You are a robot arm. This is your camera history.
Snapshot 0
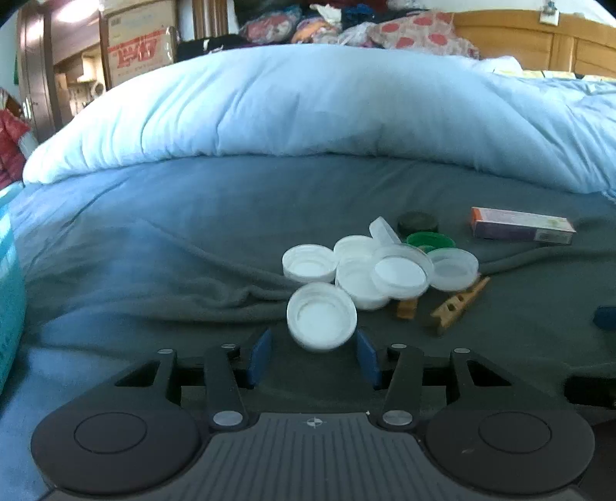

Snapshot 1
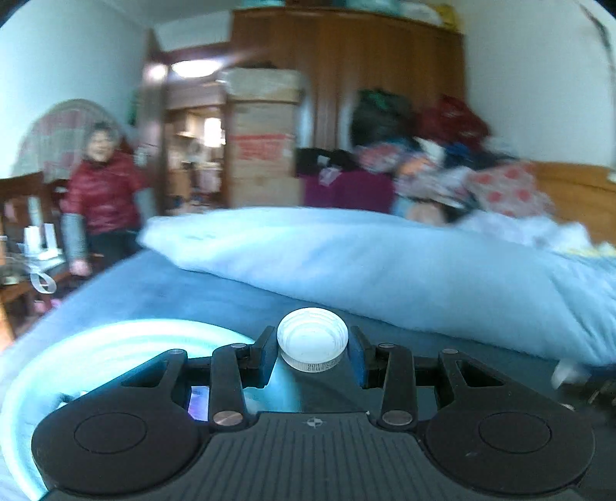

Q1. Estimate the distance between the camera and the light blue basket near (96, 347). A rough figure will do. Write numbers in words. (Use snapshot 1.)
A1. Thirty-four centimetres.

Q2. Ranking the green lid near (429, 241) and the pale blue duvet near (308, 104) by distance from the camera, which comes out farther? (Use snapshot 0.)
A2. The pale blue duvet.

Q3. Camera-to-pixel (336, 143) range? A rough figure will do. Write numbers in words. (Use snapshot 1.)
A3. Two hundred two centimetres.

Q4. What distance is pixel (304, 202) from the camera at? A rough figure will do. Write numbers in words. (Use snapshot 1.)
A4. One hundred sixty-nine centimetres.

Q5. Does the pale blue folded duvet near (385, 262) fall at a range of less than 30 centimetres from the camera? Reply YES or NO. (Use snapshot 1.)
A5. NO.

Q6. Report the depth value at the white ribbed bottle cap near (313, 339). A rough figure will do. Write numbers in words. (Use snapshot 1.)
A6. Fourteen centimetres.

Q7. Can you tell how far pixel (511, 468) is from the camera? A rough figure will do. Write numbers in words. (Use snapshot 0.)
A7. Four centimetres.

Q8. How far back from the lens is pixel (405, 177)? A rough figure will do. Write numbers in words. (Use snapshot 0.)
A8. Thirty-seven centimetres.

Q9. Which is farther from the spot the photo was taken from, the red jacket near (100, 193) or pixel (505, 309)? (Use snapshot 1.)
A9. The red jacket near (100, 193).

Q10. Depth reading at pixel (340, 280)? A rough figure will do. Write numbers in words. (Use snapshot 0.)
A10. Eighteen centimetres.

